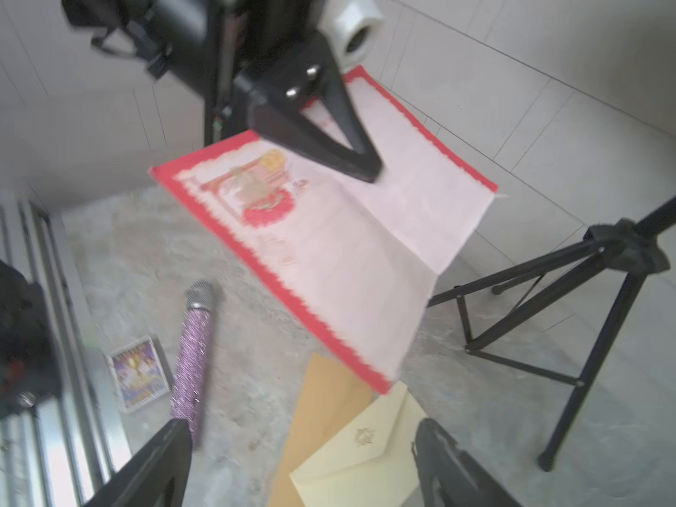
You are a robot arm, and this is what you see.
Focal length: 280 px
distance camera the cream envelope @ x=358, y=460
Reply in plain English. It's roughly 39.6 cm from the lens.
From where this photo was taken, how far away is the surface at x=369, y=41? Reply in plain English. 20.8 cm from the camera.
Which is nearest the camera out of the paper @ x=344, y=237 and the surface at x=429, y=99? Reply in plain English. The paper @ x=344, y=237, by the look of it.
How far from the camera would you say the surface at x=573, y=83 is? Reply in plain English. 47.6 cm from the camera.
